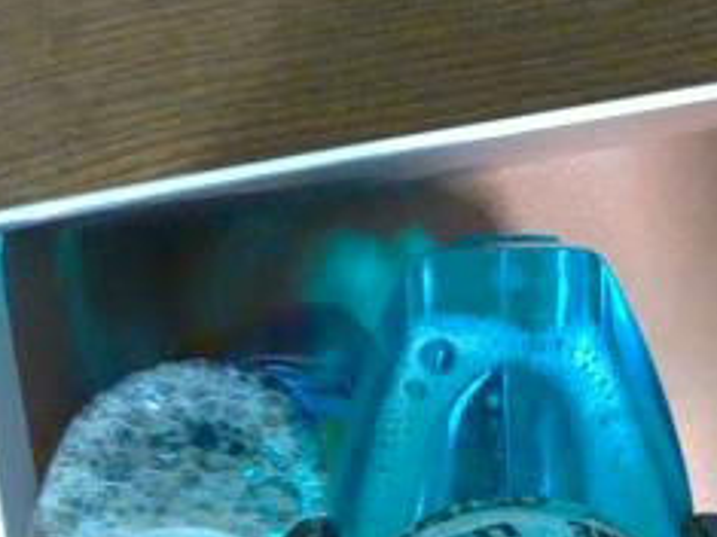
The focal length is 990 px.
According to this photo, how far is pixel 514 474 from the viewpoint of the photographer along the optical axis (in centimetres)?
9.0

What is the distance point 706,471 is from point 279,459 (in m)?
0.136

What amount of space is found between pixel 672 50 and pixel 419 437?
16.7cm

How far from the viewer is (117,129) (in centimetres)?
25.1

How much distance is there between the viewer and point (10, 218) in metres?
0.159

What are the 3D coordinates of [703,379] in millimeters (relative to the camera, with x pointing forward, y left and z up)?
(234, -84, -27)

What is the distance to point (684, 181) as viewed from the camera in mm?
232

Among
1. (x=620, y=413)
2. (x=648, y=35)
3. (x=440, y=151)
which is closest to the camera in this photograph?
(x=620, y=413)

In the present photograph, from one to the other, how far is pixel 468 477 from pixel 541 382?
1.2 cm

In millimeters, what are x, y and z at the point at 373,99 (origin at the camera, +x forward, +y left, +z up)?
(241, -4, 41)

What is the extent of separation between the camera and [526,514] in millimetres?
83

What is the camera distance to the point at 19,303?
0.567 feet

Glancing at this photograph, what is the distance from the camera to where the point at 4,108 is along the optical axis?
10.02 inches

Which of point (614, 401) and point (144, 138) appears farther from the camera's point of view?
point (144, 138)

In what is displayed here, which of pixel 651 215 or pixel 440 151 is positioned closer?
pixel 440 151

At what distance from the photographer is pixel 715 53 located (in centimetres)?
22.9

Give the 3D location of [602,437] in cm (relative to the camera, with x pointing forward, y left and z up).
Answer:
(9.3, -2.3, -1.6)

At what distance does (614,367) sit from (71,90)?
0.188 m

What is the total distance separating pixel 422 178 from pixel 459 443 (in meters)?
0.152

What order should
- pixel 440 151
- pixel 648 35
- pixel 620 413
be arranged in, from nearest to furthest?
pixel 620 413, pixel 440 151, pixel 648 35

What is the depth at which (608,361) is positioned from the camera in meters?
0.098

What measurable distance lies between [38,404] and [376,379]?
0.088 metres

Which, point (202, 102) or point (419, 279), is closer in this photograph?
point (419, 279)
